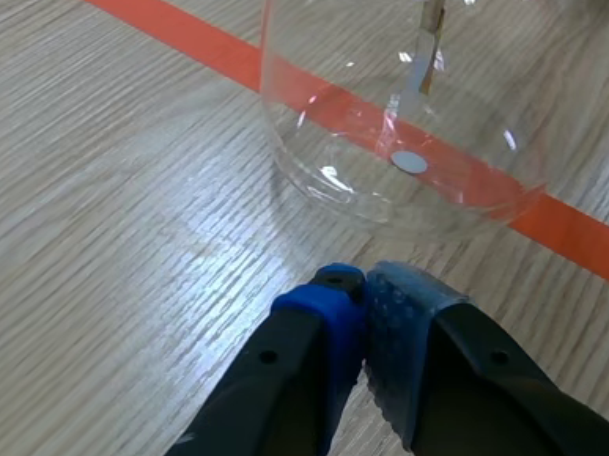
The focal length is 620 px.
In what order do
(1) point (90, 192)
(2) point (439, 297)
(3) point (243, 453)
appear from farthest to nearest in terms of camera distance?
(1) point (90, 192) → (2) point (439, 297) → (3) point (243, 453)

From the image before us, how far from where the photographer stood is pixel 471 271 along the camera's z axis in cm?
18.1

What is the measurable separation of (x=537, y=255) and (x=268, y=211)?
83 millimetres

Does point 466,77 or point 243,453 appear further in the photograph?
point 466,77

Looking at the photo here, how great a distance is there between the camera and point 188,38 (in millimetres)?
244

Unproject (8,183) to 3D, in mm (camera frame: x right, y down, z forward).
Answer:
(-94, -14, 198)

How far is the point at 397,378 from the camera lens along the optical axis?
0.134m

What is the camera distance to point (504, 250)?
18.5 centimetres

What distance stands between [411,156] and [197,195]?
0.234ft

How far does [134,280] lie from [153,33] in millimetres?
114

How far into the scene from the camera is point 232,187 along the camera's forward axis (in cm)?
19.8

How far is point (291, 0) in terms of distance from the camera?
26.1 cm

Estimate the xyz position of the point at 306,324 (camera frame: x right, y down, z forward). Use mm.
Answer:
(0, 19, 121)

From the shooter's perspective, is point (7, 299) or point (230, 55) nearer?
point (7, 299)

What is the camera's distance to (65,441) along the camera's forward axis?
14.9 centimetres

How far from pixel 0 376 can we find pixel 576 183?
0.182m

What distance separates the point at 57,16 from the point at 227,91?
0.083 meters

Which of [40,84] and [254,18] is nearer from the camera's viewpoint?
[40,84]

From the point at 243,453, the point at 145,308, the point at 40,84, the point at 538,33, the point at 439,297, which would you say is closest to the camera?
the point at 243,453

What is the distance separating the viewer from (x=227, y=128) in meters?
0.215

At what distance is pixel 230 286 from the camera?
0.577 feet

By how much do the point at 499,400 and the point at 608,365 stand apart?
0.272 feet

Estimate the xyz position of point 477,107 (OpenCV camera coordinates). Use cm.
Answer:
(6.2, -4.3, 22.3)
